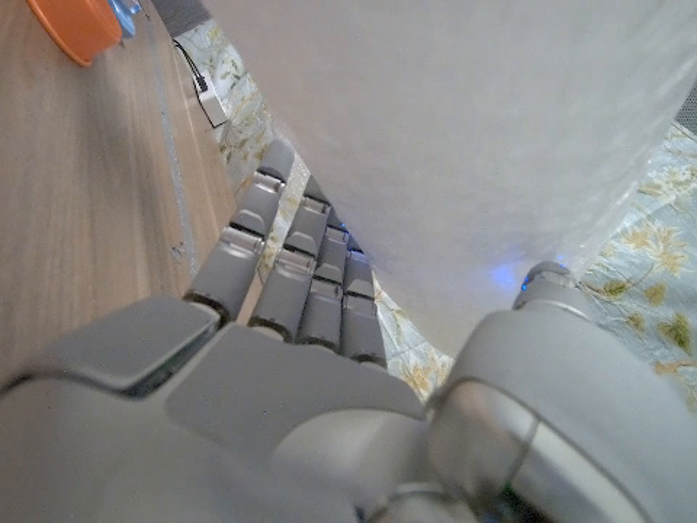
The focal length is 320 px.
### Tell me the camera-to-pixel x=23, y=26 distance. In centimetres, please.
21.3 cm.

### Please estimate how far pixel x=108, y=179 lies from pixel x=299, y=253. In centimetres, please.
20.2 cm.

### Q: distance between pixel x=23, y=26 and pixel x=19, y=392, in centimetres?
28.2 cm.

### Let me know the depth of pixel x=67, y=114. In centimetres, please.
21.9 cm.

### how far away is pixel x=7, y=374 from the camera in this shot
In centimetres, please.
10.9 cm.

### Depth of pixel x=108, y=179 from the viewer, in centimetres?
23.3 cm.

